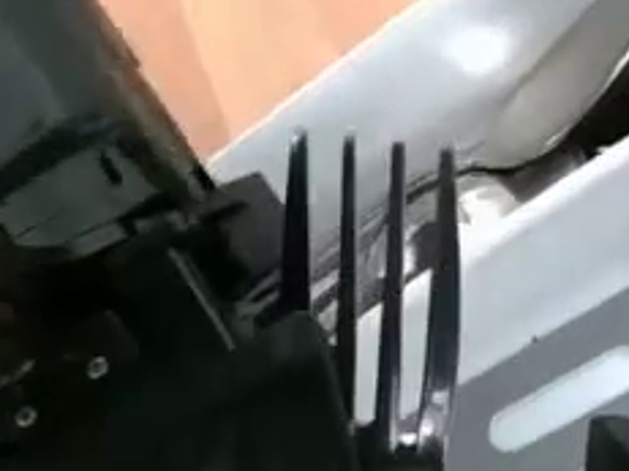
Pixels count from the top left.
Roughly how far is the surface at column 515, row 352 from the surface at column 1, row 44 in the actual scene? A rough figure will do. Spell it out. eighteen centimetres
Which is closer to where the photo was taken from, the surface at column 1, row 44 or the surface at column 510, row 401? the surface at column 1, row 44
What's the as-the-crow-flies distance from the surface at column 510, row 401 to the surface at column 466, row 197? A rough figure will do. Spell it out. five centimetres
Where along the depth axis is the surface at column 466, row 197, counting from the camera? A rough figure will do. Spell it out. twenty-three centimetres
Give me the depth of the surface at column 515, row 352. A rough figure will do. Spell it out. twenty-two centimetres
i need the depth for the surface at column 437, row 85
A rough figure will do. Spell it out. twenty-three centimetres
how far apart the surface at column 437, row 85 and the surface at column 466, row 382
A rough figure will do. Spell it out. eight centimetres
